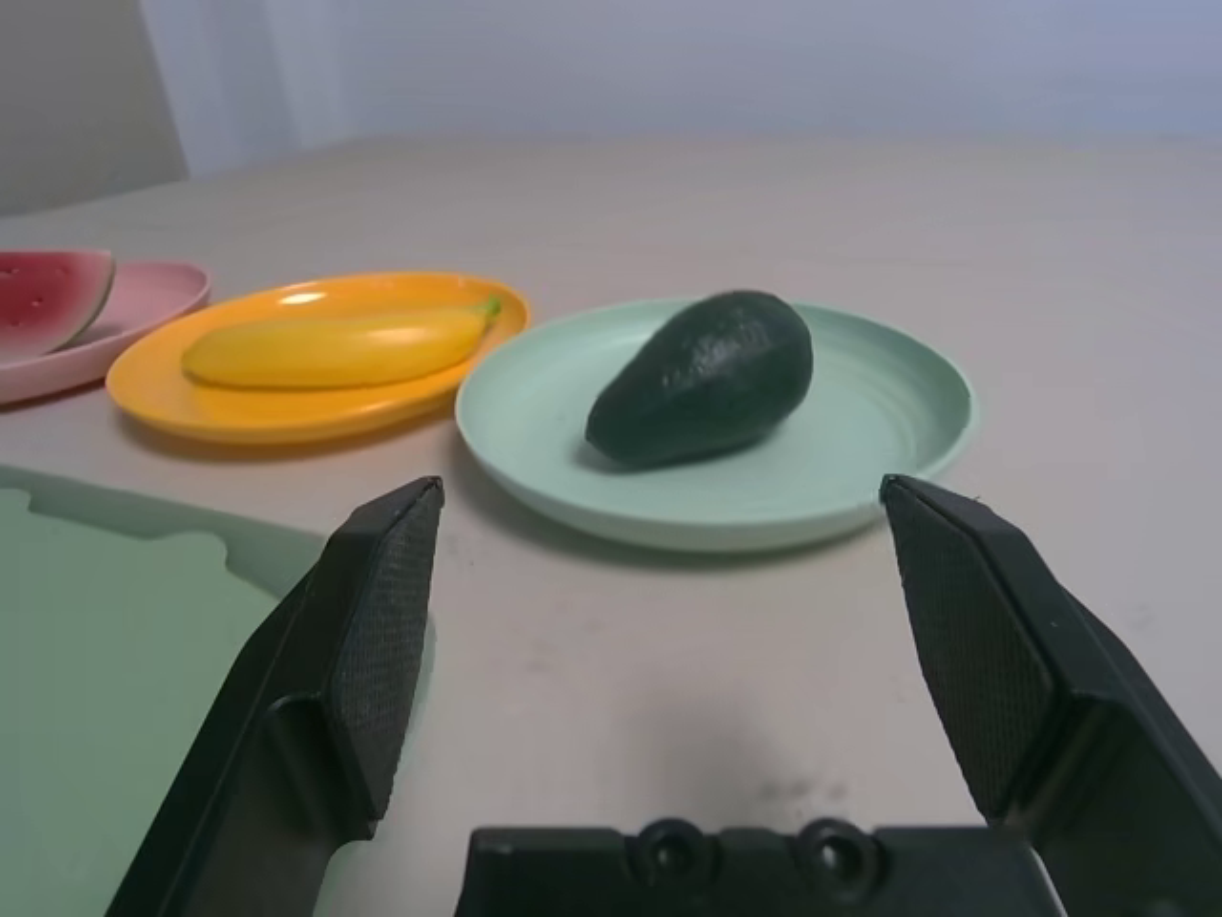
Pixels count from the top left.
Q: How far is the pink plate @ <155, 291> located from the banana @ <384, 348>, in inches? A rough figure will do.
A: 9
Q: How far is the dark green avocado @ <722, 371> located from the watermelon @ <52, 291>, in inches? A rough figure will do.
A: 15
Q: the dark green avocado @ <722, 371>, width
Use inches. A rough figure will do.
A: 2
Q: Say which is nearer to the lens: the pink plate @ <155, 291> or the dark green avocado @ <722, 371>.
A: dark green avocado
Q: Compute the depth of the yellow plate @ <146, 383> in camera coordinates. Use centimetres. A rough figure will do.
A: 34
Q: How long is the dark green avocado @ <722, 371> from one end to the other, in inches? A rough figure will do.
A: 3
